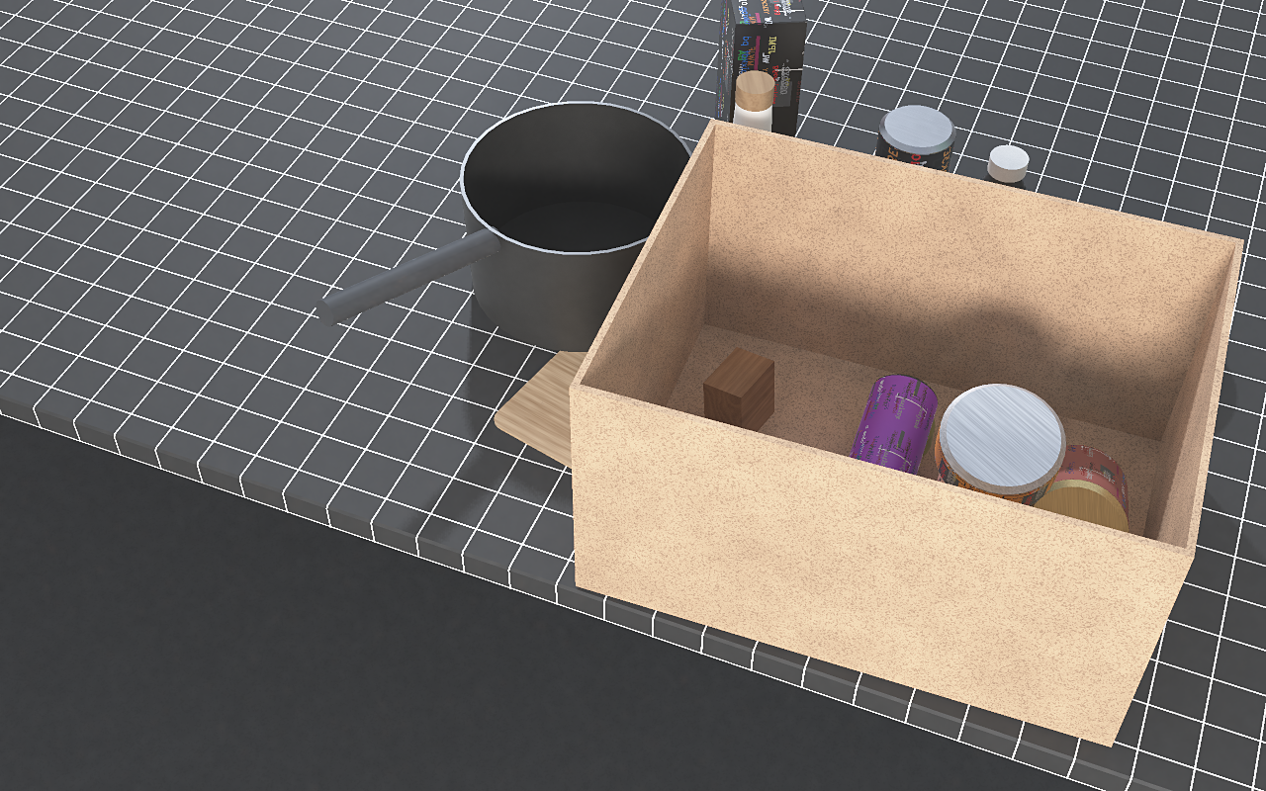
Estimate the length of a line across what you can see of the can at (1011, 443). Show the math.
Actual size ≈ 8.4 cm
Endpoints: (941, 424), (1063, 457)
Size in the image = √((1063 − 941)² + (457 − 424)²) = 126 px
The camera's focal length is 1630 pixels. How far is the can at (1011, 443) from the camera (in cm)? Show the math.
Distance from the camera = focal length × actual size ÷ size in the image = 1630 × 8.4 ÷ 126 = 108.7 cm
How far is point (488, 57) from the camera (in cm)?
167.2
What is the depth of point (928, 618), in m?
1.101
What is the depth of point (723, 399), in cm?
125.6
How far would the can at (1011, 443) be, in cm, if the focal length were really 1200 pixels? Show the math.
Distance from the camera = focal length × actual size ÷ size in the image = 1200 × 8.4 ÷ 126 = 80.0 cm
